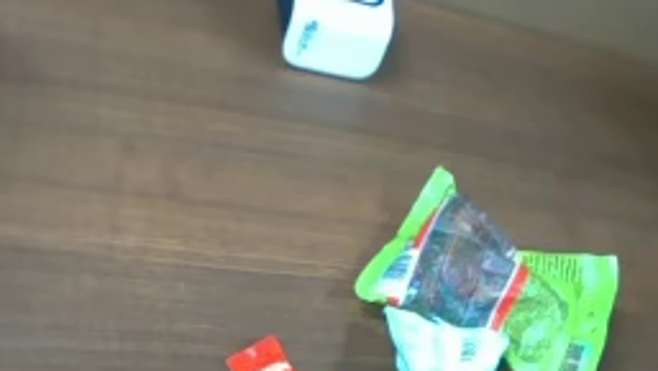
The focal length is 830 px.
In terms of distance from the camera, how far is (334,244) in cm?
58.6

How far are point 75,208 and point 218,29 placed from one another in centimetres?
24.2

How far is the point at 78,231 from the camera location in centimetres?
51.9

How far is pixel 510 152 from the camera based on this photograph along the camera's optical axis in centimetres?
74.0

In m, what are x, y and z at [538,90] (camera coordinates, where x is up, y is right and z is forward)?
(0.096, 0.214, 0.832)

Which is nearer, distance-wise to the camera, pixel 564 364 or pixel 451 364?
pixel 451 364

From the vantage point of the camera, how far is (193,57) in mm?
674

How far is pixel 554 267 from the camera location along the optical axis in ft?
1.989

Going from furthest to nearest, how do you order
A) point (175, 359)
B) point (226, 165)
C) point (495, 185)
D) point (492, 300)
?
point (495, 185) > point (226, 165) > point (492, 300) > point (175, 359)

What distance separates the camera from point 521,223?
67.5 cm

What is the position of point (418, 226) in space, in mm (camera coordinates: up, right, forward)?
(-30, 66, 599)

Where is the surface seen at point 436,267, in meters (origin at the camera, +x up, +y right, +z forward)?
(-0.055, 0.073, 0.556)

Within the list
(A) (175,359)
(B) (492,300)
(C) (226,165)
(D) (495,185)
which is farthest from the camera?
(D) (495,185)

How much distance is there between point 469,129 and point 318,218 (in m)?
0.210

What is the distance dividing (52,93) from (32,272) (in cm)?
15.6

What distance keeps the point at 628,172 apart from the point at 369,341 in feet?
1.253

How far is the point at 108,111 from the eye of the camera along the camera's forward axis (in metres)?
0.600

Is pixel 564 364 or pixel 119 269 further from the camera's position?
pixel 564 364

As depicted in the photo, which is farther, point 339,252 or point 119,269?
point 339,252

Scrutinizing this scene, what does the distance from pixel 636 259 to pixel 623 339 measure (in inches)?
3.93

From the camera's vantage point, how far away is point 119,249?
0.520 meters

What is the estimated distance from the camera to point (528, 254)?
62.3cm

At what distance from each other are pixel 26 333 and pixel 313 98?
315 mm
